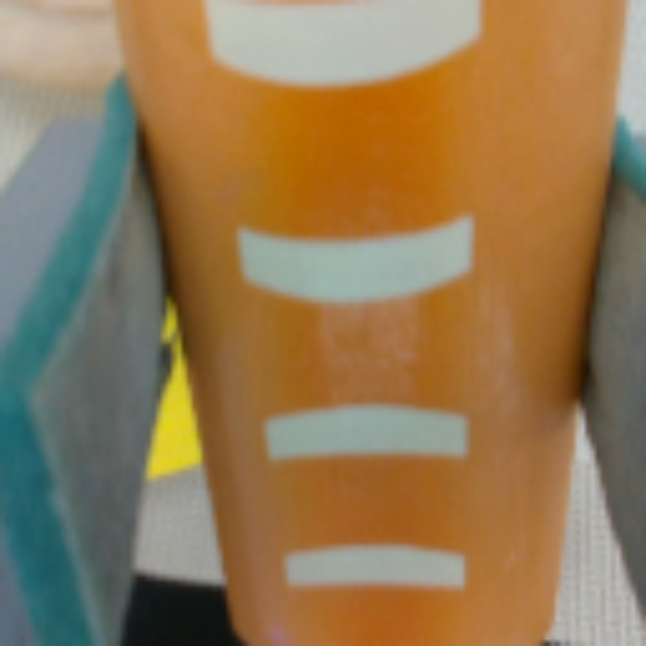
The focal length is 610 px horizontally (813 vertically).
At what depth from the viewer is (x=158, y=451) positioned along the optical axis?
0.14 m

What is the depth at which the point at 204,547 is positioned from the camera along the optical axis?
144 millimetres

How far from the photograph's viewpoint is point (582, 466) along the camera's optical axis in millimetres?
151

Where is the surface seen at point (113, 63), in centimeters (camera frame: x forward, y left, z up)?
(12.3, 4.1, 4.0)

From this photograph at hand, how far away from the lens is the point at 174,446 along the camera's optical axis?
0.449ft

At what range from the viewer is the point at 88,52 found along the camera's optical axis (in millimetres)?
123

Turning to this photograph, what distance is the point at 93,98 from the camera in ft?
0.41

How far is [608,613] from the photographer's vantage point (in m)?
0.16

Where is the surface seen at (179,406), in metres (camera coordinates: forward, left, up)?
(0.135, 0.031, -0.013)

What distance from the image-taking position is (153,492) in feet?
0.46

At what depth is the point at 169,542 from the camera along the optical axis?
14.3 centimetres
